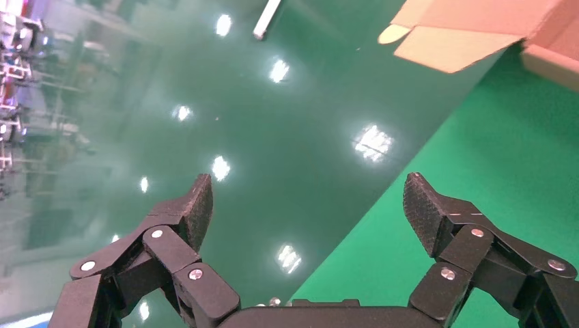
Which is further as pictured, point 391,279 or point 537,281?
point 391,279

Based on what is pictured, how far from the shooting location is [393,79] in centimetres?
32.5

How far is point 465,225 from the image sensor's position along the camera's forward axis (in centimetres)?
10.8

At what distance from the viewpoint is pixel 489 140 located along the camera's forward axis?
26.7cm

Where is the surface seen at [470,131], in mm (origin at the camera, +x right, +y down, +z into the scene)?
(169, -34, 277)

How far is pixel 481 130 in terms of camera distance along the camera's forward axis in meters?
0.272

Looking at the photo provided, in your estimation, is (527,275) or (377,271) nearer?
(527,275)

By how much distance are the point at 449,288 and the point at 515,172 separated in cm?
23.4

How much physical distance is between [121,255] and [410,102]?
0.298 metres

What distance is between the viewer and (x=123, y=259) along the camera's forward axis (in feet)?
0.320

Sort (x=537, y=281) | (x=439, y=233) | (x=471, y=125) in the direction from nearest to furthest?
1. (x=537, y=281)
2. (x=439, y=233)
3. (x=471, y=125)

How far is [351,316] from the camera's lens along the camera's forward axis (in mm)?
71

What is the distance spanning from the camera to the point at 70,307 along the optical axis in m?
0.076

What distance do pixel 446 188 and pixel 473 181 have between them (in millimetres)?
24

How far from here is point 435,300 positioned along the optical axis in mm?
74

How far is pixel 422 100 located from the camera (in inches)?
12.01

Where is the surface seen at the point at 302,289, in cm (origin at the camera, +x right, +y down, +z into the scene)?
(1.5, 14.8, 36.0)

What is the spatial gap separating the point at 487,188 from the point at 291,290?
24.2 centimetres

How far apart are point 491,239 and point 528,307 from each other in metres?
0.022

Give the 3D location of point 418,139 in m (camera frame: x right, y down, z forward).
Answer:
(0.132, -0.029, 0.303)

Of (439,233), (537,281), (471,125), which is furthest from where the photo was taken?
(471,125)

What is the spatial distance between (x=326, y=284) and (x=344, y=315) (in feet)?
0.950
